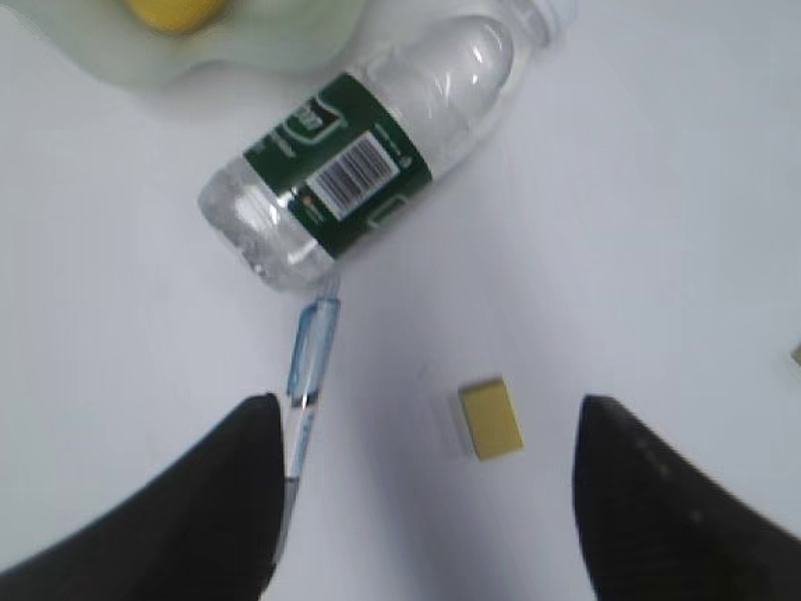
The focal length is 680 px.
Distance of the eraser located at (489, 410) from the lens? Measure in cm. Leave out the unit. 31.5
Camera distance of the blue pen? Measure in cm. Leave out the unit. 31.3
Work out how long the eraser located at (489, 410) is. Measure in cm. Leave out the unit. 3.4
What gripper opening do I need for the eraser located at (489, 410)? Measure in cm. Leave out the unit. 2.1
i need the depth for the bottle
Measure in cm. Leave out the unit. 25.5
